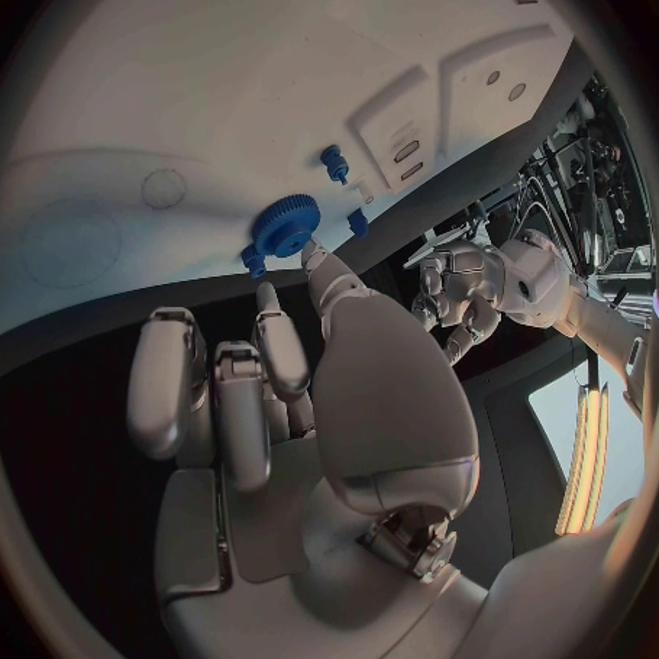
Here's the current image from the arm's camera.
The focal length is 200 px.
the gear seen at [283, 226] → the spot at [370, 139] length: 8 cm
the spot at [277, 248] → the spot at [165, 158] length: 10 cm
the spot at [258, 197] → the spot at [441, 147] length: 17 cm
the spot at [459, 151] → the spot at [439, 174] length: 5 cm
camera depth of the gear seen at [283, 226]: 14 cm
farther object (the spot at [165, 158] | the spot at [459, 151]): the spot at [459, 151]
